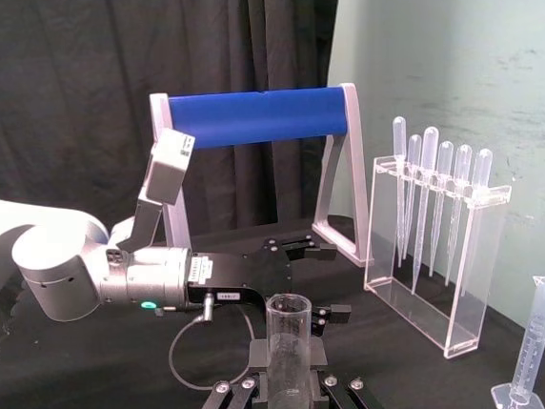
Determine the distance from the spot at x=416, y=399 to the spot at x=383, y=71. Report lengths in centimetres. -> ~97.8 centimetres
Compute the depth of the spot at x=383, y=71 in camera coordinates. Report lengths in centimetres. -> ~113.2 centimetres
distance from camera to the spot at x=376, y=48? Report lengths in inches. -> ~45.2 inches
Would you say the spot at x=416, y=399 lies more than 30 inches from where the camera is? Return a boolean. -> False
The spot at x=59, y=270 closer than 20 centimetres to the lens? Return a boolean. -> False
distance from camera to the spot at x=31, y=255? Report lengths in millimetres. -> ~310 millimetres
